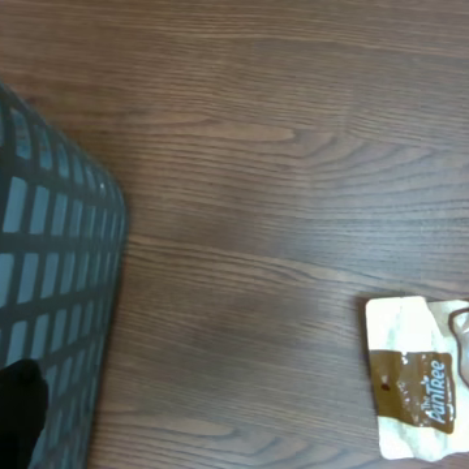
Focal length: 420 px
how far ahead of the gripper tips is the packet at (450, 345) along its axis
0.195 meters
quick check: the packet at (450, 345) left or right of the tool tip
right
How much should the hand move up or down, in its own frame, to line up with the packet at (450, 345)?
down 0.156 meters
